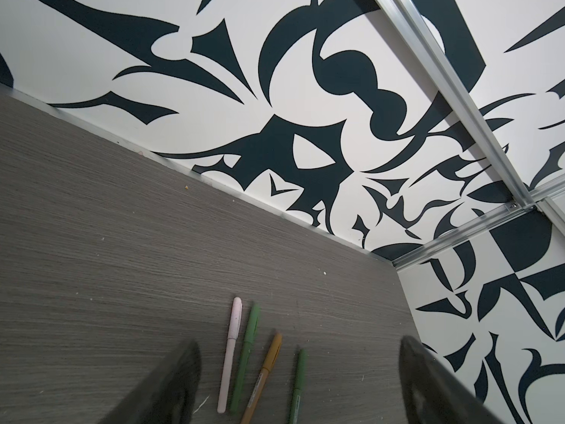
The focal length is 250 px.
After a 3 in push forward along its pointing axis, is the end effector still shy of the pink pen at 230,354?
yes

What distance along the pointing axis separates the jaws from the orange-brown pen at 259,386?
6.2 in.

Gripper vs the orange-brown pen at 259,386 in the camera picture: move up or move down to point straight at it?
Needs to go down.

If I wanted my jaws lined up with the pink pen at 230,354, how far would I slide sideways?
Approximately 3.5 in to the left.

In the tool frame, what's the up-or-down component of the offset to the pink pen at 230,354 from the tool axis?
Roughly 9.7 in down.

